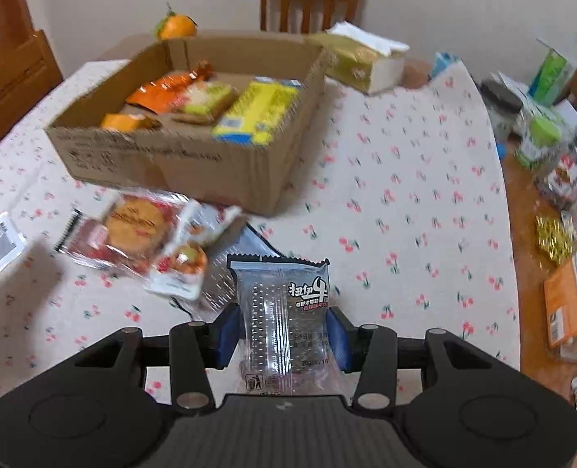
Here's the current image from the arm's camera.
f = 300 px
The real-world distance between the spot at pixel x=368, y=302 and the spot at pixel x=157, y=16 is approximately 159.8cm.
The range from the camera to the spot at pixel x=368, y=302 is 23.2cm.
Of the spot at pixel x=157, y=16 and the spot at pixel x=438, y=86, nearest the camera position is the spot at pixel x=438, y=86.
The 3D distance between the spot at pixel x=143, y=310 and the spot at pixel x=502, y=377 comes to 23.5cm.
